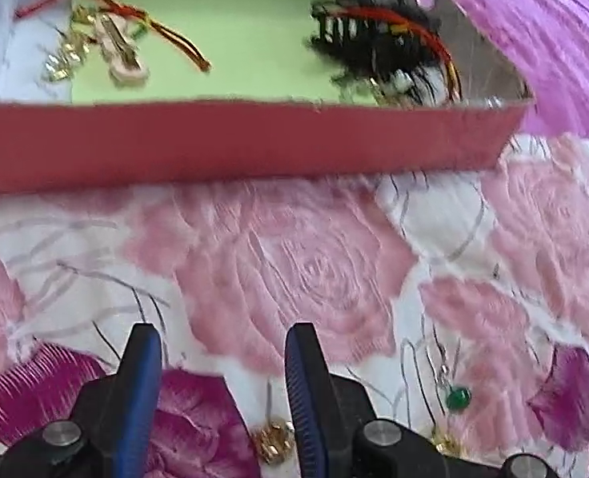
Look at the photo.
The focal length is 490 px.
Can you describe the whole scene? A two-fingered black gripper is held over a white cloth printed with pink and magenta flowers. A shallow red box at the top holds small accessories, including a black toothed clip and some red and yellow cord. A few small gold-colored pieces and a green bead lie on the cloth near the gripper.
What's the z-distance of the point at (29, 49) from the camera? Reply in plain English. It's 223 millimeters away.
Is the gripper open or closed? It is open.
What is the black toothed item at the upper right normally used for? Holding hair in place
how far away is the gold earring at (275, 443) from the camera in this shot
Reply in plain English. 146 millimeters or so.
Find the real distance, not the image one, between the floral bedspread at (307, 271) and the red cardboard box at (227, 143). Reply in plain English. Somewhere around 58 millimeters.
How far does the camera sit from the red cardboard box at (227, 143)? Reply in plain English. Close to 183 millimeters.
